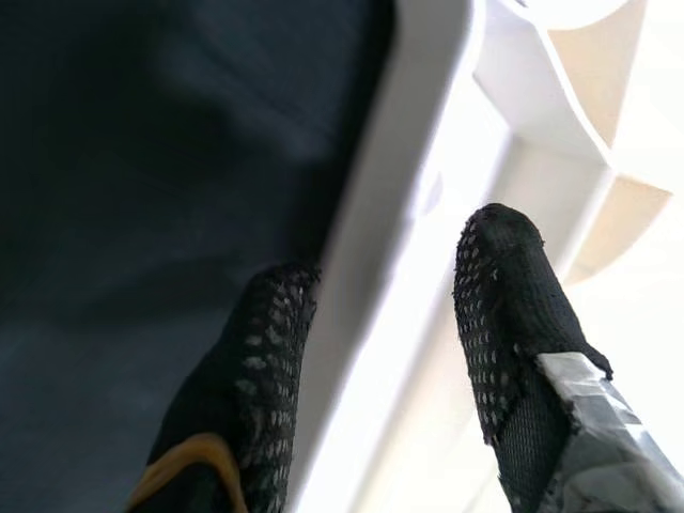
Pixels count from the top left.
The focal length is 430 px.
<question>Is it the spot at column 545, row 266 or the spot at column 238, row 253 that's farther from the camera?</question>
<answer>the spot at column 238, row 253</answer>
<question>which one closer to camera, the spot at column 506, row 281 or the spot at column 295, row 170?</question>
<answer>the spot at column 506, row 281</answer>
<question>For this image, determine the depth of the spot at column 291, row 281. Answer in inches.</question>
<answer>3.2 inches</answer>
